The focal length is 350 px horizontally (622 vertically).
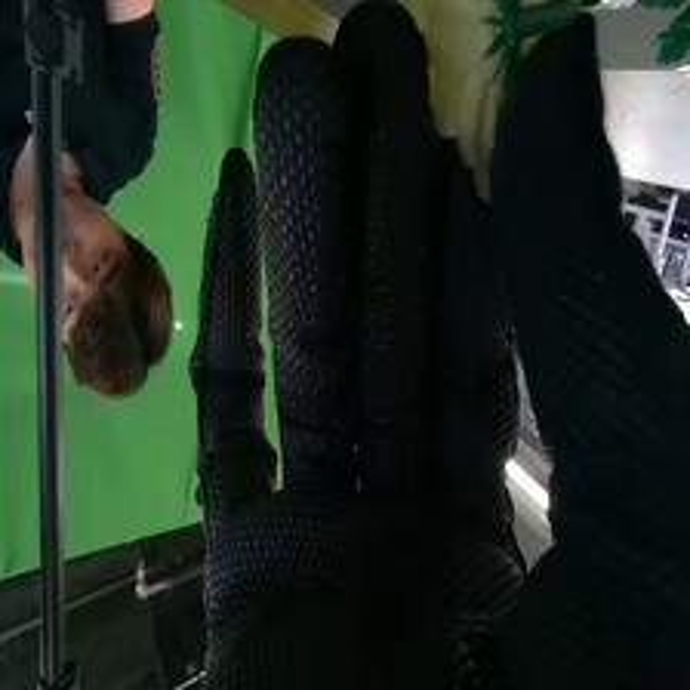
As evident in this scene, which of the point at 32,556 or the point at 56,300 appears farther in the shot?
the point at 32,556

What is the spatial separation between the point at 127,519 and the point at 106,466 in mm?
172

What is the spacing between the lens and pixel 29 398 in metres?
1.100

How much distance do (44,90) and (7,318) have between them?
107.3cm

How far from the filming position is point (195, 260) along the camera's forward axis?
1.291 m

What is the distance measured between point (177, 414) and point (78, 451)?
0.332 m

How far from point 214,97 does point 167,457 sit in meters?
0.851

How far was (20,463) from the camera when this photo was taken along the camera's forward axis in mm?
1121

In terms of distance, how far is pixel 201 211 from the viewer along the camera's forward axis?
1.257 meters

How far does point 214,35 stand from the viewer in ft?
3.739

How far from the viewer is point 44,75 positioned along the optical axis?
27.8 cm

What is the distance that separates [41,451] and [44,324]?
0.245 ft

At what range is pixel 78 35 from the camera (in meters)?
0.294

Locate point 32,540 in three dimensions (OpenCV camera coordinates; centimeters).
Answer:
(-108.7, 38.3, 118.8)

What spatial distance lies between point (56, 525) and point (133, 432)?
3.685 ft

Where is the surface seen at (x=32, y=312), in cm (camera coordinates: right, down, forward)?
(-97.3, -5.2, 106.2)

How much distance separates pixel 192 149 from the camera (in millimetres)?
1189

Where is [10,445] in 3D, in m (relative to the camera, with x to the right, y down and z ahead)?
(-1.069, 0.183, 1.095)

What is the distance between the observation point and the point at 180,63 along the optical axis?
1111 millimetres

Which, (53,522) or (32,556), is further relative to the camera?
(32,556)
